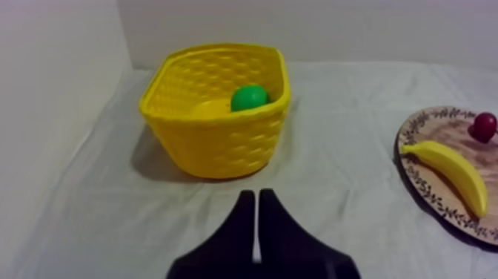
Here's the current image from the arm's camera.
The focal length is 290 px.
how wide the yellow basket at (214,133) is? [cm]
18.1 centimetres

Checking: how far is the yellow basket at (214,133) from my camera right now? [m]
0.321 metres

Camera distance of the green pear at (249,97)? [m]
0.439 metres

